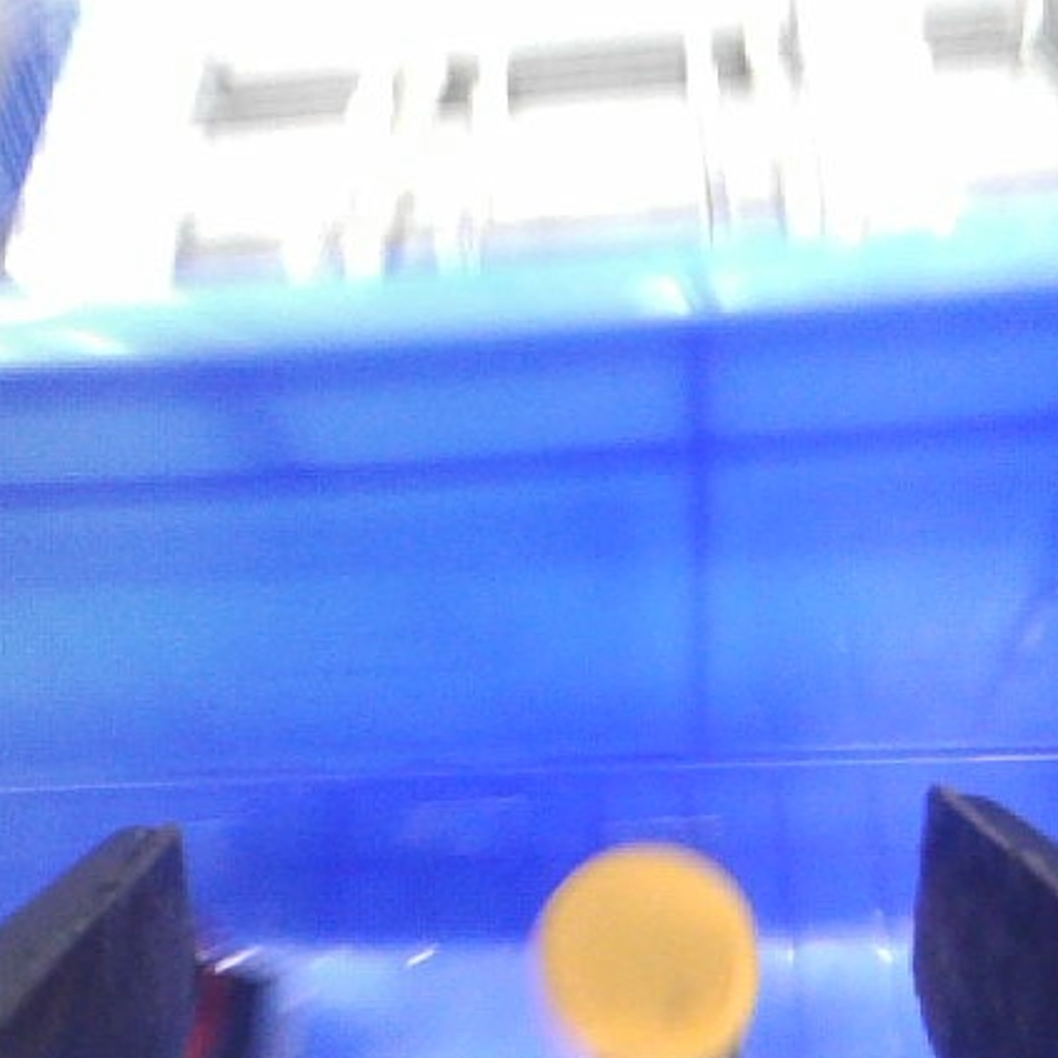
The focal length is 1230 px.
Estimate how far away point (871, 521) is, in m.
0.222
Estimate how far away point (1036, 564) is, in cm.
23.4
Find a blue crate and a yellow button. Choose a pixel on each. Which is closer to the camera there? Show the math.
Blue crate: at (421, 589), depth ≈ 24.1 cm
Yellow button: at (644, 939), depth ≈ 21.4 cm
Comparison: 21.4 < 24.1
Closer to the camera: yellow button
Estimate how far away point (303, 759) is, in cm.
31.1
